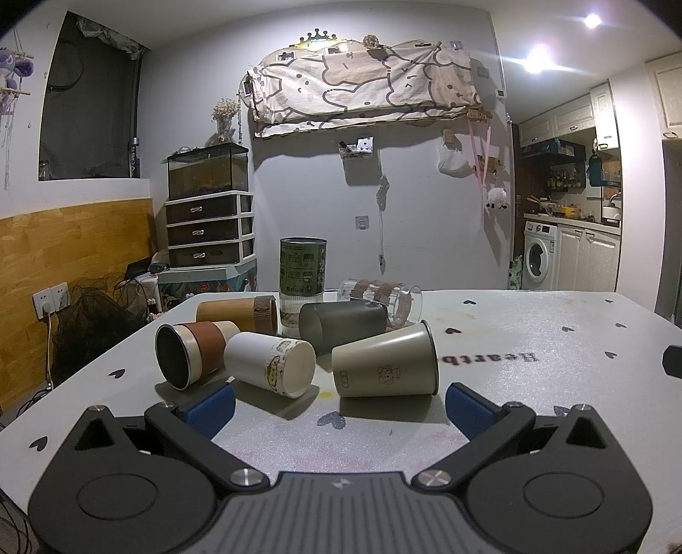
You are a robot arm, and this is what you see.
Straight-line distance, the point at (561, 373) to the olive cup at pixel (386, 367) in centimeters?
25.5
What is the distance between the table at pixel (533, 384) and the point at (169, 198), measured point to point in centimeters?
133.9
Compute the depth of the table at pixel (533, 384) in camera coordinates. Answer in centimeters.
33.4
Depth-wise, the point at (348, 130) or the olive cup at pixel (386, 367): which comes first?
olive cup at pixel (386, 367)
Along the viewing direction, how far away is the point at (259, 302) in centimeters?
46.6
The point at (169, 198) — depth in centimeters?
111.7
